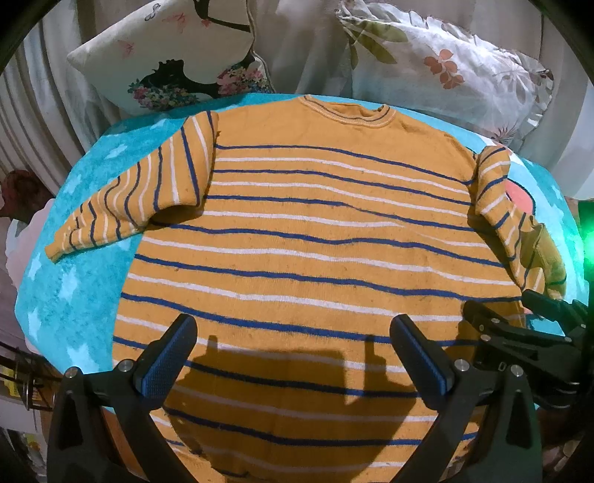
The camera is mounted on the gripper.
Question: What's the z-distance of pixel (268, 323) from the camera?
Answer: About 0.153 metres

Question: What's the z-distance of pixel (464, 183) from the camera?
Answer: About 0.232 metres

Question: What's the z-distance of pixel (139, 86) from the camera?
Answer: About 0.260 metres

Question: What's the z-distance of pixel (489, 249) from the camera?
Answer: About 0.183 metres

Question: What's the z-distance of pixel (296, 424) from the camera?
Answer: About 0.116 metres

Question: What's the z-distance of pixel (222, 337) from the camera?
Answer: About 0.149 metres

